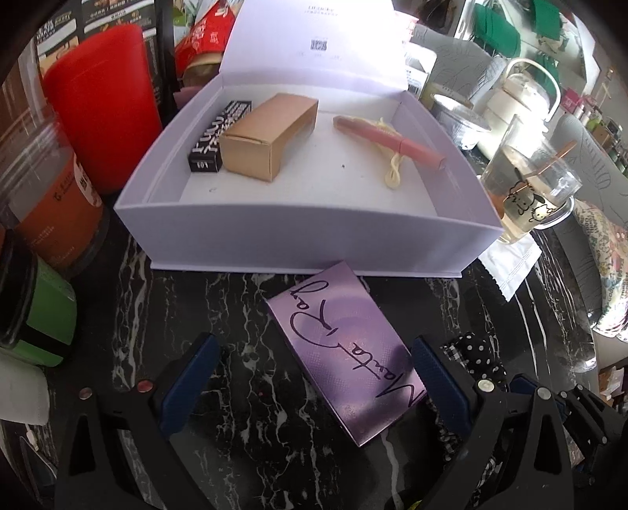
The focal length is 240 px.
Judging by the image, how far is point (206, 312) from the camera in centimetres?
12.9

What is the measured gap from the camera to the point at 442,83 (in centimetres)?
45.0

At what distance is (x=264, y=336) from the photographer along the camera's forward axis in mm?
127

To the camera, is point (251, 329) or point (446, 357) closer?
point (446, 357)

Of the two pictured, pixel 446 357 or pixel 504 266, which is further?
pixel 504 266

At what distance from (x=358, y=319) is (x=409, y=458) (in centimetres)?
9.2

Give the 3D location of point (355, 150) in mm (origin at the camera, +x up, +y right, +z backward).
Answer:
(114, 42, -215)

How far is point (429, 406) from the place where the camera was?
0.11 metres

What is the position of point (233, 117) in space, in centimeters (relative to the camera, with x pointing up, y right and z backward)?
(14.6, -7.8, -19.7)

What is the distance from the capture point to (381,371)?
108mm

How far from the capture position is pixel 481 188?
131 millimetres

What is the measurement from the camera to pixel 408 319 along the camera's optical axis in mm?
141

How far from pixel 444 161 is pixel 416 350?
0.16 metres

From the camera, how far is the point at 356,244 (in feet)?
0.41

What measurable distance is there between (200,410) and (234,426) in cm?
2.0

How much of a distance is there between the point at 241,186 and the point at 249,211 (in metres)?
0.09

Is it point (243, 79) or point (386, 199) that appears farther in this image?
point (243, 79)

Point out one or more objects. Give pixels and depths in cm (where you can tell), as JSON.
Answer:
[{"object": "cream hair tie", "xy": [392, 172]}, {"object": "black carton", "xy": [209, 148], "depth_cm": 16.9}, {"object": "green jar", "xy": [43, 314]}, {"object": "open white gift box", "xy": [306, 239], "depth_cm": 11.9}, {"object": "kraft carton", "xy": [267, 133], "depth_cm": 15.2}, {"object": "purple box", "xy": [345, 353], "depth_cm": 11.1}]
